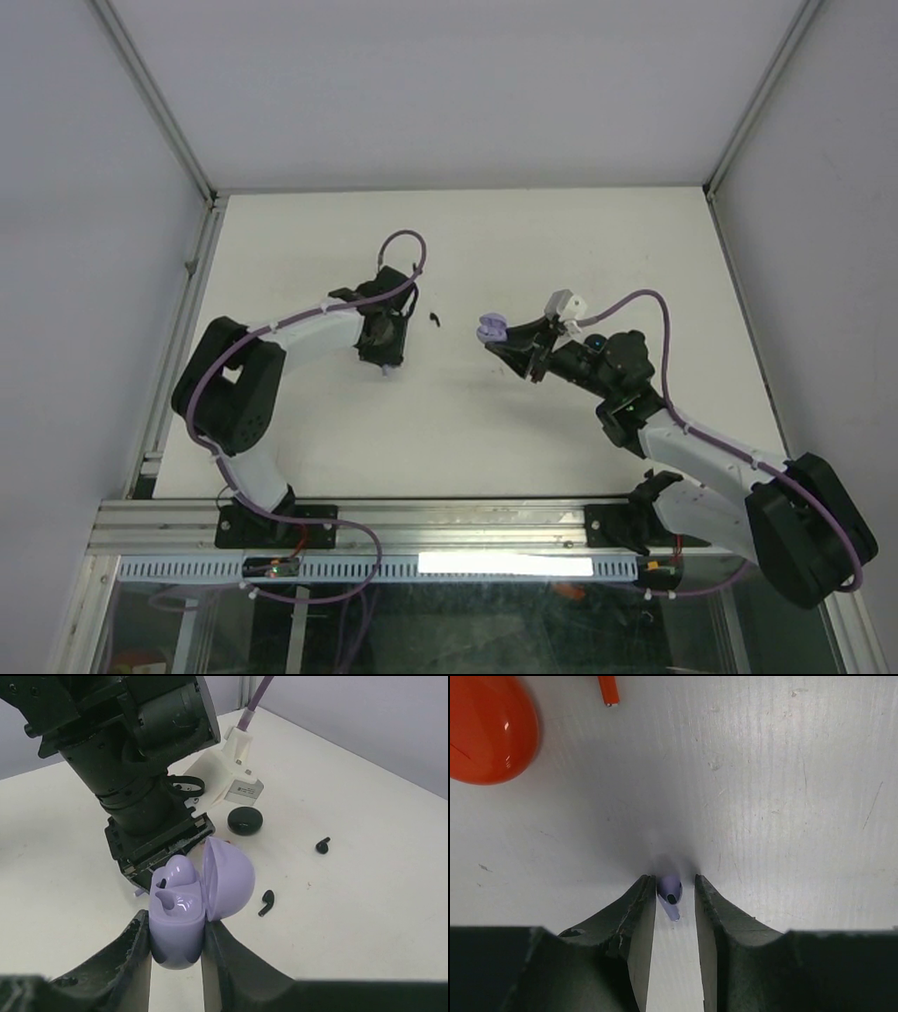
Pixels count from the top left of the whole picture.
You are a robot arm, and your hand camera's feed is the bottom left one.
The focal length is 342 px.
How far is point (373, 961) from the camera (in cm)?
33.3
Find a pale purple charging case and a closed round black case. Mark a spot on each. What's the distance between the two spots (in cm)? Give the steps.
Pale purple charging case: pixel (178, 913), depth ≈ 12.0 cm
Closed round black case: pixel (245, 820), depth ≈ 46.9 cm
Gap across the image ≈ 12.7 cm
Depth gap = 46.9 - 12.0 = 34.9 cm
Total distance = sqrt(gap across the image^2 + depth gap^2) = sqrt(12.7^2 + 34.9^2) = 37.1 cm
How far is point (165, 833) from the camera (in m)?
0.315
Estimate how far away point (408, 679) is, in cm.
50.9
